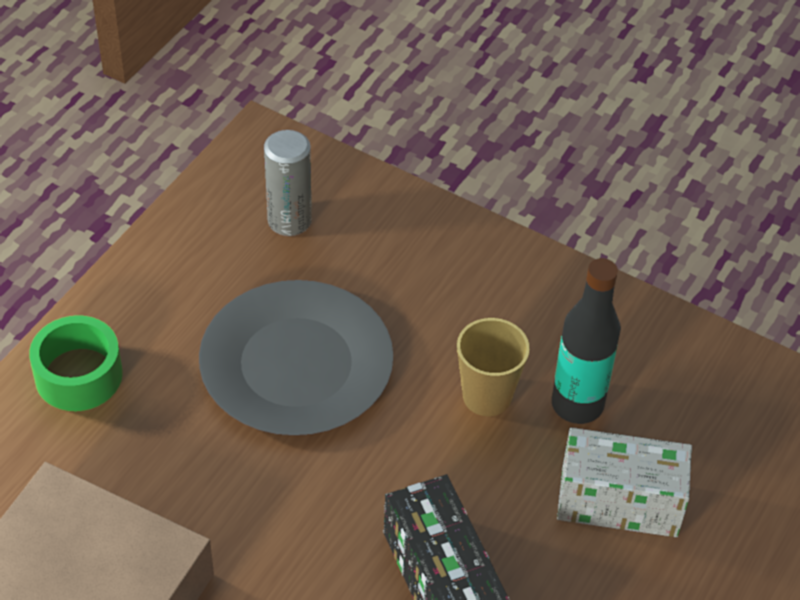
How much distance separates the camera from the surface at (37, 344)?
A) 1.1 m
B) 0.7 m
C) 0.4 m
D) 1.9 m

D) 1.9 m

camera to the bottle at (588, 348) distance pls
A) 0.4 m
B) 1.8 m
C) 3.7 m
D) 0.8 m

B) 1.8 m

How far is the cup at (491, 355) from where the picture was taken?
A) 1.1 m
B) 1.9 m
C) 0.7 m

B) 1.9 m

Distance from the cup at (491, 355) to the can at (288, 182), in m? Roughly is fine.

0.3 m

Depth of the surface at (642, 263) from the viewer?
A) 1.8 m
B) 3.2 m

B) 3.2 m

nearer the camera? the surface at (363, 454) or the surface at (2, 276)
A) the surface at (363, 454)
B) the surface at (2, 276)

A) the surface at (363, 454)

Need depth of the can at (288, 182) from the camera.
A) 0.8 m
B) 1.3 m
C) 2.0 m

C) 2.0 m

